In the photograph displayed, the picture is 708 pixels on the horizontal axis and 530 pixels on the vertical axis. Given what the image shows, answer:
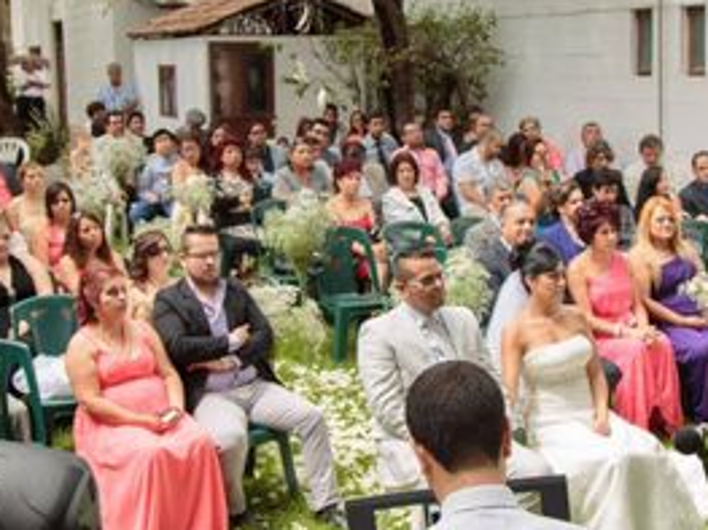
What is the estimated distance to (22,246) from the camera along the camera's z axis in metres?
9.70

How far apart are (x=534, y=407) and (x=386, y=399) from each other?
819 mm

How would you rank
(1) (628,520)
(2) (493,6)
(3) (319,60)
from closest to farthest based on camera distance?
(1) (628,520)
(2) (493,6)
(3) (319,60)

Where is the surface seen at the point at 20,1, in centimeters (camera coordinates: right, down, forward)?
(-921, -728, 3968)

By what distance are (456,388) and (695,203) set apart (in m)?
9.63

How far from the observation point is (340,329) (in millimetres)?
10537

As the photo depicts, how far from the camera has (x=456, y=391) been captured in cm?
275

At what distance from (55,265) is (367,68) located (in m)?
9.27

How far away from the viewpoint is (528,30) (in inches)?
646

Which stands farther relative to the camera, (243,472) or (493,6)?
(493,6)

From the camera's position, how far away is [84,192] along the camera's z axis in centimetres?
1316

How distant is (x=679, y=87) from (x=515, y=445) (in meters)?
7.83

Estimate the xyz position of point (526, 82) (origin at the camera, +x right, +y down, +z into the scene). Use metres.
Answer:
(1.99, -2.12, 16.54)

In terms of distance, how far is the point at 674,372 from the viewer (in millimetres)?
8784

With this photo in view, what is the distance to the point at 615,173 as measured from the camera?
1285 cm

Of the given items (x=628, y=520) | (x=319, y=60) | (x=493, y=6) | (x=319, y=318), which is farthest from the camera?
(x=319, y=60)

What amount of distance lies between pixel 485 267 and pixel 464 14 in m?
7.61

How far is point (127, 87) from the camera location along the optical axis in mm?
26190

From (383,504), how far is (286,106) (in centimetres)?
1805

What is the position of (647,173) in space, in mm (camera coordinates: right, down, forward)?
(2591, -808, 12617)

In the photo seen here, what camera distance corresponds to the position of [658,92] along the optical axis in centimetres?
1430

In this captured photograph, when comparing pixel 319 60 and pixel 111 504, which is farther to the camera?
pixel 319 60

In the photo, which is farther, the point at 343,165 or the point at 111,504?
the point at 343,165
